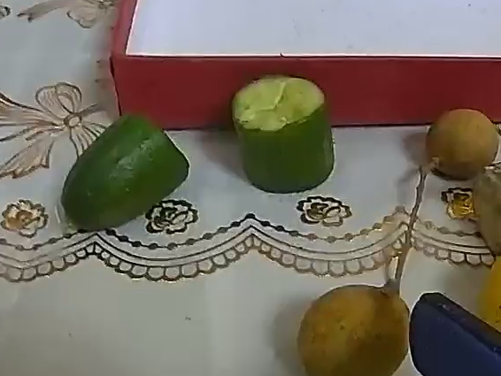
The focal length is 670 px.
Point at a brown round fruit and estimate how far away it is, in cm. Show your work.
Position in the image: (461, 141)
Endpoints: (462, 109), (462, 179)
Size in pixels = 179 - 109 = 70 px
Real size ≈ 2.6 cm
Distance from the camera = focal length * real size / size in pixels = 670 * 2.6 / 70 = 24.9 cm
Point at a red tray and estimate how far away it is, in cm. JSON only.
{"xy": [417, 10], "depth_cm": 34.1}
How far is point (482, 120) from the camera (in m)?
0.23
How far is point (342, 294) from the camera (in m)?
0.17
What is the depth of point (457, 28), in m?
0.32
